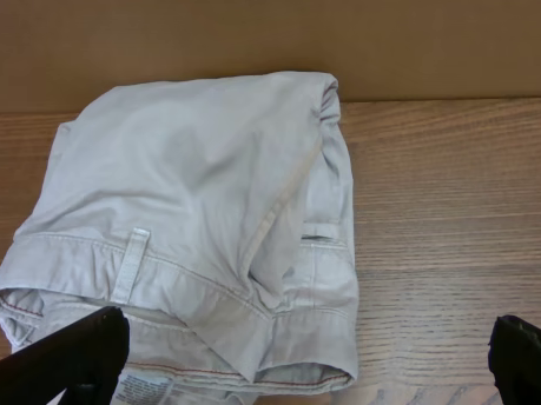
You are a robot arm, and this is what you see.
Q1. how far do the fingers have to go forward to get to the beige fabric at (185, 228)
A rough figure will do.
A1. 7 inches

Q2. Give the horizontal offset in the image from the fingertips to the beige fabric at (185, 228). A rough figure will do.
A2. left by 4 inches

